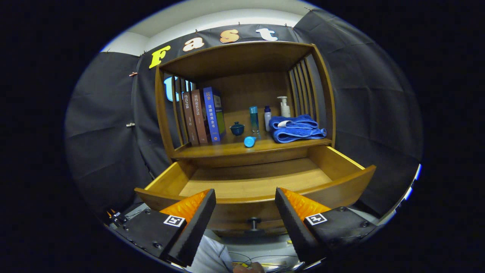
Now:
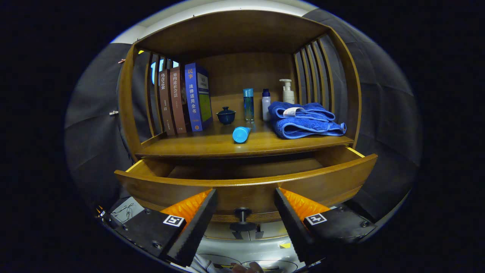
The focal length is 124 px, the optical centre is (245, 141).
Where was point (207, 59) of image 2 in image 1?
[217, 81]
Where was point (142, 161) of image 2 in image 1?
[177, 163]
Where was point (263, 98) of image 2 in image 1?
[265, 114]
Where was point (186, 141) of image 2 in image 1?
[208, 148]
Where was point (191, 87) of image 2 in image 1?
[209, 107]
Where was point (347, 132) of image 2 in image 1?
[327, 135]
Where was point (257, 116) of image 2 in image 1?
[261, 128]
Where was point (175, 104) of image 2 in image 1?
[198, 120]
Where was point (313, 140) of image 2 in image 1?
[300, 143]
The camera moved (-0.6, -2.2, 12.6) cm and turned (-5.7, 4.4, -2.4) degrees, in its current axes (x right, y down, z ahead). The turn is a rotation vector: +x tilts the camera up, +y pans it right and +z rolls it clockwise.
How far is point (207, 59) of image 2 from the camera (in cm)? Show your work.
In image 1: (217, 81)
Lens distortion: too large to triangulate
Depth ≈ 42.1 cm
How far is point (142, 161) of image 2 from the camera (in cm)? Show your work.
In image 1: (177, 163)
Lens distortion: too large to triangulate
Depth ≈ 21.5 cm
